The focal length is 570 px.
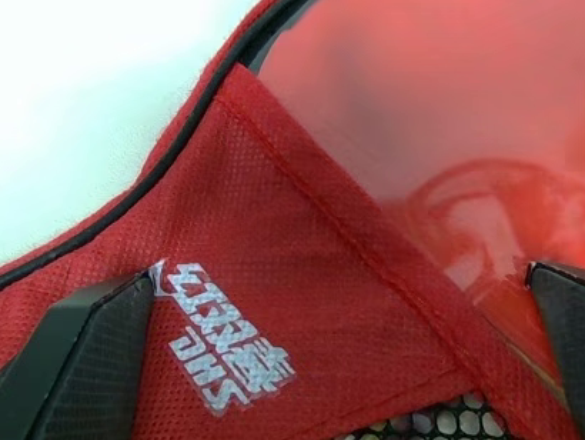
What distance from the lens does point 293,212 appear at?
0.347 feet

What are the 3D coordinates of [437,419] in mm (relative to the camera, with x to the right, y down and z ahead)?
(22, 31, 85)

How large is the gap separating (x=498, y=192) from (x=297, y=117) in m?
0.044

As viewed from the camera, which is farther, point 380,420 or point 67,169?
point 67,169

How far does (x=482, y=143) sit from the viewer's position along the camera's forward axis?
0.116 meters

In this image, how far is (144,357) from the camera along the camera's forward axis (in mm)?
92

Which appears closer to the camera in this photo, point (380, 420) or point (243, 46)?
point (380, 420)

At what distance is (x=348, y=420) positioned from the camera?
85 millimetres

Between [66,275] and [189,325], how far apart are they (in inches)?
1.18

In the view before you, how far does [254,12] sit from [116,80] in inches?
1.36

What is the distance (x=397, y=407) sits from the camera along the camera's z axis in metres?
0.086

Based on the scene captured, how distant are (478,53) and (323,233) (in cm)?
5.6

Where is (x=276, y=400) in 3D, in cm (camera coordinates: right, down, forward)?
(-0.3, 2.8, 8.7)

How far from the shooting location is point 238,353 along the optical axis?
91 millimetres

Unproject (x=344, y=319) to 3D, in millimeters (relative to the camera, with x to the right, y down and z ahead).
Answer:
(9, 17, 96)

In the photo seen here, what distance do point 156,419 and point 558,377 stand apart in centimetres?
6.6

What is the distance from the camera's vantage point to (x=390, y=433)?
0.275ft

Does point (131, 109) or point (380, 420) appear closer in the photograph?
point (380, 420)

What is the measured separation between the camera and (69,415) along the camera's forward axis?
6.5 cm

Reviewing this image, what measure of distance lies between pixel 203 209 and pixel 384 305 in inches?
1.50

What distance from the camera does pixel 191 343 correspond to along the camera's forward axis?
0.092m
